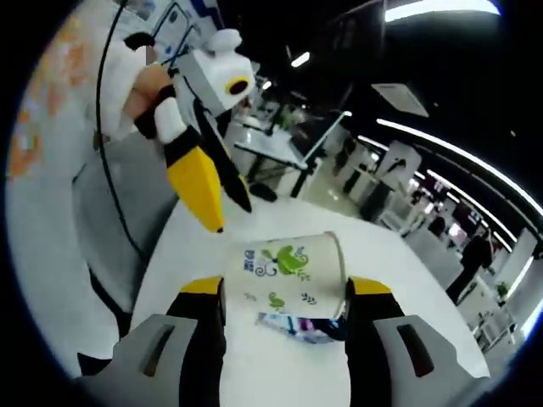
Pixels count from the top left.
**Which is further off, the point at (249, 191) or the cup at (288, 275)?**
The point at (249, 191) is further.

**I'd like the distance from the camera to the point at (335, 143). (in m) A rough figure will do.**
4.90 m, roughly.

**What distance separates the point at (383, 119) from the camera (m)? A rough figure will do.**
Approximately 3.94 m.

